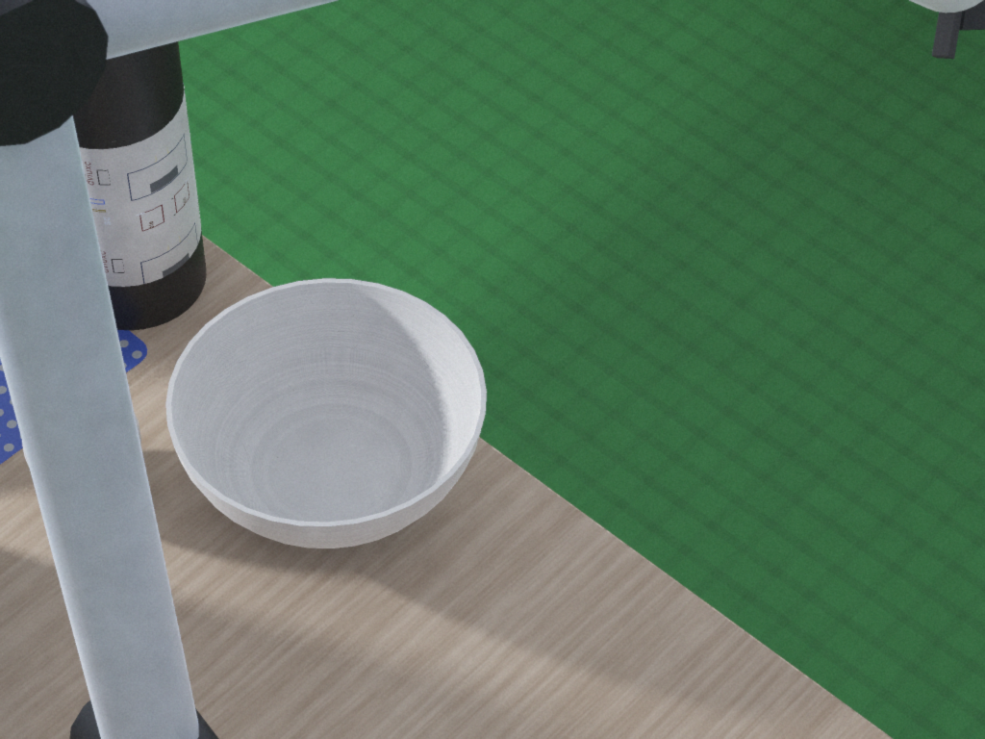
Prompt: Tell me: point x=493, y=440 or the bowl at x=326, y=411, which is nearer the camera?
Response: bowl at x=326, y=411

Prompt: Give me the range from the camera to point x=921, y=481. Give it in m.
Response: 2.56

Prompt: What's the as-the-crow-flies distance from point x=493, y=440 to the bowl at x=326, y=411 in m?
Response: 1.06

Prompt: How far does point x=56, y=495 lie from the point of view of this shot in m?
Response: 1.04

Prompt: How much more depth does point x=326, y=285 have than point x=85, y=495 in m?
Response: 0.48

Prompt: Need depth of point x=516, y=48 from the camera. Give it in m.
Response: 2.95

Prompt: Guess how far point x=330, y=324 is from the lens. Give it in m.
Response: 1.53

